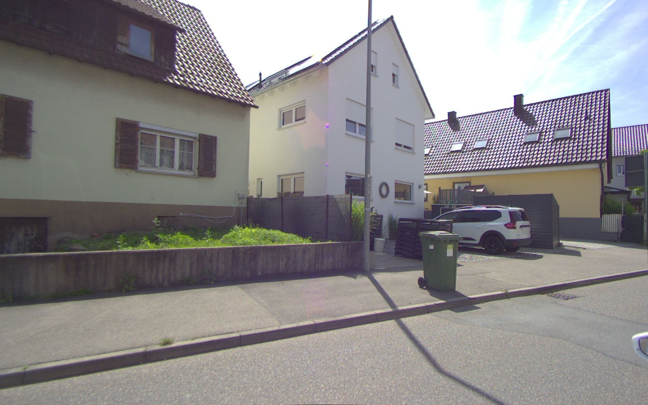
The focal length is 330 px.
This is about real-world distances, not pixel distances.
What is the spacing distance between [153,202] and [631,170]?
70.3 feet

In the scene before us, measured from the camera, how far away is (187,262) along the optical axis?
21.1 feet

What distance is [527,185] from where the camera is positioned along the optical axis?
62.9 feet

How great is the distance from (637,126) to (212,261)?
43300 millimetres

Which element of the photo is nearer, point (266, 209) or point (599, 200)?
point (266, 209)

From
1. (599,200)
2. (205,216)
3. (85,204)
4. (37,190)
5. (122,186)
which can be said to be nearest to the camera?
(37,190)

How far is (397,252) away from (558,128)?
15.4 meters

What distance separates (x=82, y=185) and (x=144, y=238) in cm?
251

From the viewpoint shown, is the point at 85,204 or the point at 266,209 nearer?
the point at 85,204

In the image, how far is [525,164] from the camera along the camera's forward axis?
1859 cm

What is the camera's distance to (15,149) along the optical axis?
7.66 meters

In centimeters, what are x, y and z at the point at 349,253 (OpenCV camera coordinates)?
(57, 115, 815)

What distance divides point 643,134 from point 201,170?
133 feet

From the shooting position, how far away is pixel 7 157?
24.7ft

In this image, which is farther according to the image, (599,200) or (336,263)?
(599,200)

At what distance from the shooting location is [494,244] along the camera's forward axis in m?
11.6

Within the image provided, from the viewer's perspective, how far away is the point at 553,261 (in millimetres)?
9645

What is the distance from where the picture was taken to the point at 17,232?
25.1 ft

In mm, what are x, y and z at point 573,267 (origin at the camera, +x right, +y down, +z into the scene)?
(6573, 1595, 8846)

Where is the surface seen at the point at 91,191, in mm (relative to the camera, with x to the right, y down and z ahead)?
(-6170, -345, 8734)

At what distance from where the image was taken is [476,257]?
1046 centimetres

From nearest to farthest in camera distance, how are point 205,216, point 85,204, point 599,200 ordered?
point 85,204 < point 205,216 < point 599,200

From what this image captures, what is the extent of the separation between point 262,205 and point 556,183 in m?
16.4
